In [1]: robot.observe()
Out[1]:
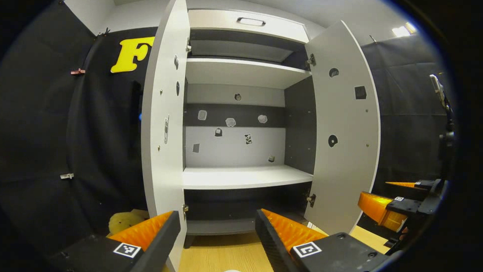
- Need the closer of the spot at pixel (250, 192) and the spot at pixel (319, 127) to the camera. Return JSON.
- {"value": "spot at pixel (319, 127)"}
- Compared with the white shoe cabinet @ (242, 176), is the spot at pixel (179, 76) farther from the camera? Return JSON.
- {"value": false}
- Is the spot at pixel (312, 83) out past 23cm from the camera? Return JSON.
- {"value": true}
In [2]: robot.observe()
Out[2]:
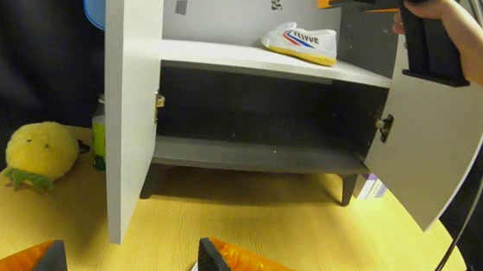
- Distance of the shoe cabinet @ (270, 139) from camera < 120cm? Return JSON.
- {"value": true}
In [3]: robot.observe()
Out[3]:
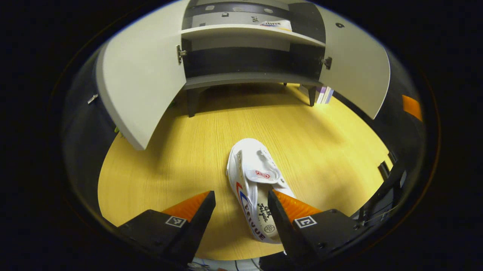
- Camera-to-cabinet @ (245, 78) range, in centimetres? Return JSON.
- {"value_cm": 28.6}
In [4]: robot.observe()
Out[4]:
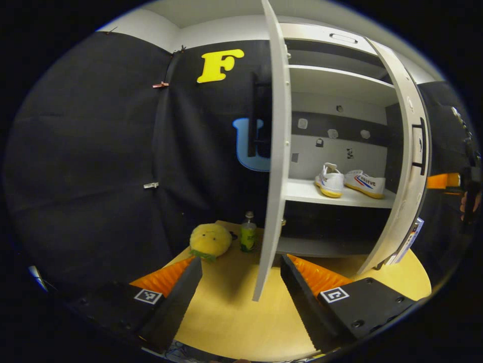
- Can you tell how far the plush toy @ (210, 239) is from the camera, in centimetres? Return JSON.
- {"value_cm": 55.1}
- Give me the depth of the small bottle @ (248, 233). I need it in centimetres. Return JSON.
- {"value_cm": 58.8}
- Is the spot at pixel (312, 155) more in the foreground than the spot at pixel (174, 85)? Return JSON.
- {"value": true}
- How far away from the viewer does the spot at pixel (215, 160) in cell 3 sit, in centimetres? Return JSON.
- {"value_cm": 25.2}
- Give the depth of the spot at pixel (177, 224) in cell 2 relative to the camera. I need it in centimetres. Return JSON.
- {"value_cm": 48.1}
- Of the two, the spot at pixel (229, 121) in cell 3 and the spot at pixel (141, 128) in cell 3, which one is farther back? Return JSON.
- {"value": "spot at pixel (229, 121) in cell 3"}
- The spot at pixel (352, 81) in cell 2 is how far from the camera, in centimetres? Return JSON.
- {"value_cm": 49.2}
